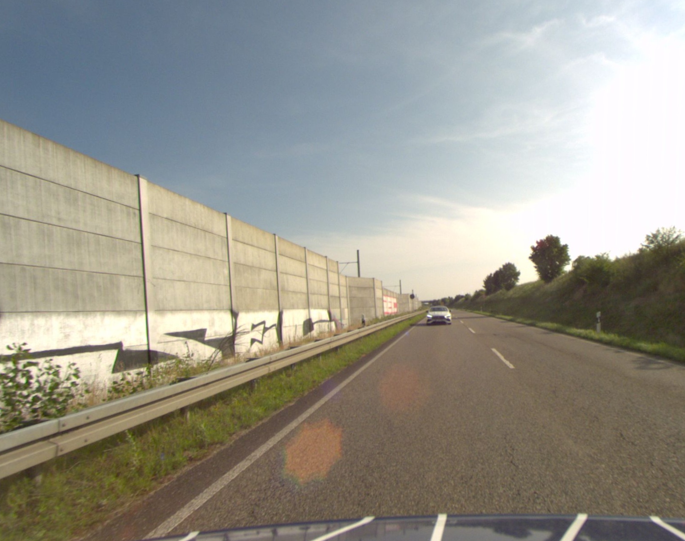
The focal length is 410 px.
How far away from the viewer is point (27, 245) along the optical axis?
432 inches

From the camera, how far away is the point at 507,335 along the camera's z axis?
17.0m

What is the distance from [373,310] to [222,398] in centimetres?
3735

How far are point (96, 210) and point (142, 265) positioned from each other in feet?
6.41

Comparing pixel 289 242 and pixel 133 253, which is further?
pixel 289 242

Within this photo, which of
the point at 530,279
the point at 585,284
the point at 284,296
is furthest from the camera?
the point at 530,279

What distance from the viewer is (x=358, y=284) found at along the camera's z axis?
4135cm

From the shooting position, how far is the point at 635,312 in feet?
57.4

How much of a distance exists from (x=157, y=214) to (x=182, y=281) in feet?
7.63

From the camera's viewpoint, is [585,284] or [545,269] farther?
[545,269]

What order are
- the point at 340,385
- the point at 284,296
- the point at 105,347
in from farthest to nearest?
the point at 284,296 > the point at 105,347 > the point at 340,385

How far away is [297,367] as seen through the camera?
29.7 ft

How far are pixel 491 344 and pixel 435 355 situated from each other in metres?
2.70

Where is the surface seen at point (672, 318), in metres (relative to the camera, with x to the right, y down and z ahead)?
(13.08, 1.82, 13.83)

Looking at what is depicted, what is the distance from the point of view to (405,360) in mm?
12197

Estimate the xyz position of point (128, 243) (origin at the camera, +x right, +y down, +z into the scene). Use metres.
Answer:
(-5.78, -0.67, 13.76)

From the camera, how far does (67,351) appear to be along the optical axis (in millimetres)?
11443

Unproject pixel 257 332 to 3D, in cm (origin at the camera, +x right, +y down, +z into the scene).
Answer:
(-370, 301, 2095)

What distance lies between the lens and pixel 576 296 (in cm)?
2904

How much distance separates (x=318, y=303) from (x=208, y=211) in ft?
44.9

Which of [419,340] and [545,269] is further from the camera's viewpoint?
[545,269]

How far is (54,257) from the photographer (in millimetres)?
11515

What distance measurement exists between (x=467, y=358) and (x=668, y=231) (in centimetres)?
1941
